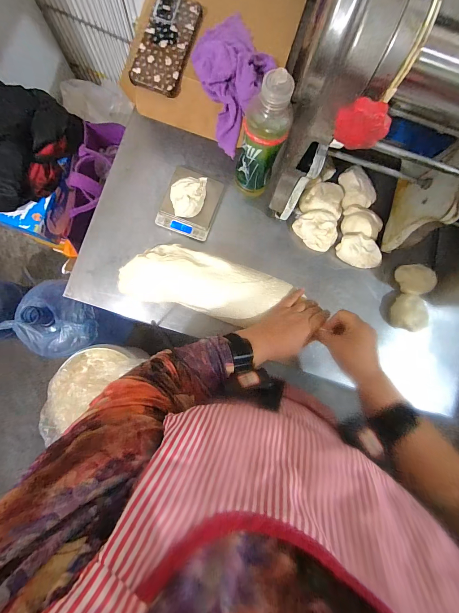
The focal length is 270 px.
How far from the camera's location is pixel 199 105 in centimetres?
47.4

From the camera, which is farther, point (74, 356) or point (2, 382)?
point (2, 382)

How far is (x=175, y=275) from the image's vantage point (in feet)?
1.550

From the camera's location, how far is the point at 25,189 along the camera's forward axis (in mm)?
697

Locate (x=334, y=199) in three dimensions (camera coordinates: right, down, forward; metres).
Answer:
(0.207, -0.210, 0.526)

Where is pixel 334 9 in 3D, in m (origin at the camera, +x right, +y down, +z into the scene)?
(0.091, -0.259, 0.233)

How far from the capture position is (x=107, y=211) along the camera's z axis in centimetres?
52.0

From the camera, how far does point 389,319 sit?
55.1 centimetres

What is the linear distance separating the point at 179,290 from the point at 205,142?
1.021 feet

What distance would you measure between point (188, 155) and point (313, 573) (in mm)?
631

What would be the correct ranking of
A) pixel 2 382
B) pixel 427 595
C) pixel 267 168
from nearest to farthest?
pixel 427 595
pixel 267 168
pixel 2 382

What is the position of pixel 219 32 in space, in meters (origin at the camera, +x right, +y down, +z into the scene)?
(-0.017, -0.474, 0.462)

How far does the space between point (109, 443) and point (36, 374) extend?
1328 mm

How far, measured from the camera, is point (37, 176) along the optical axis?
0.708m

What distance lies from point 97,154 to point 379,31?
69.0 centimetres

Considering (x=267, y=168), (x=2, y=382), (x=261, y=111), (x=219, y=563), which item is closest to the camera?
(x=219, y=563)

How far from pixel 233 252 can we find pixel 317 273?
0.590 feet

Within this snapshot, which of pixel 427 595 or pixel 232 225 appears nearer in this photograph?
pixel 427 595

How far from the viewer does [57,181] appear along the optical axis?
751 millimetres

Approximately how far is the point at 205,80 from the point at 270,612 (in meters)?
0.642

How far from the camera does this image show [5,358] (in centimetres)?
127.5

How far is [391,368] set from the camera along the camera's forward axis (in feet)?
2.304
